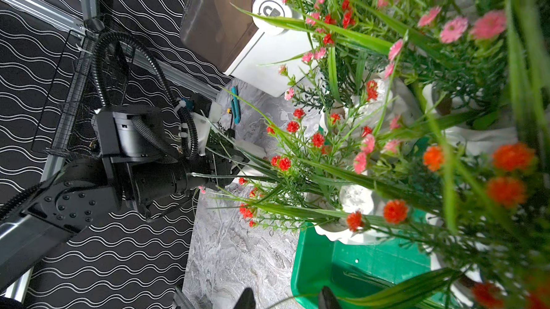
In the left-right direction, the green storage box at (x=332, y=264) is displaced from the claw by 6.0 cm right.
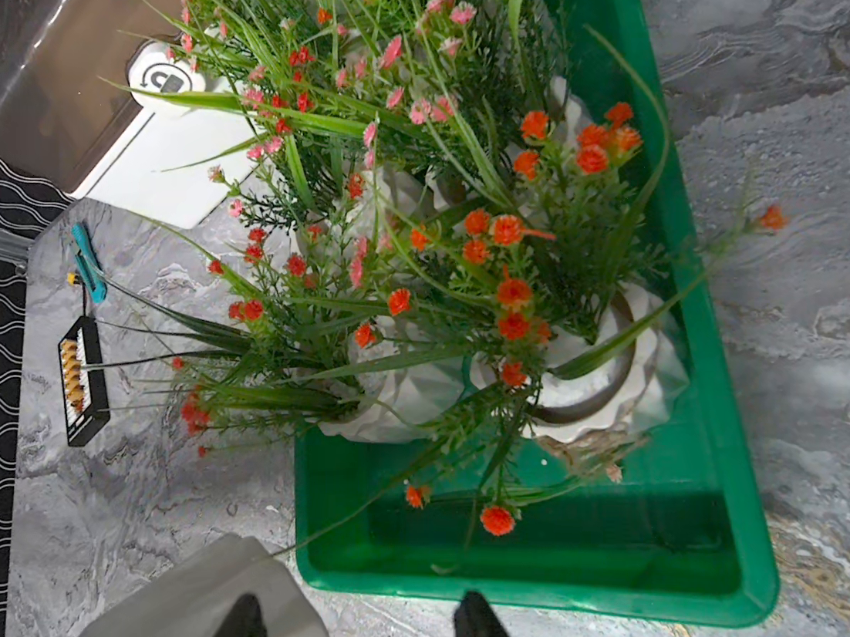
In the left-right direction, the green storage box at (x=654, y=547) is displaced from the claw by 14.9 cm right.
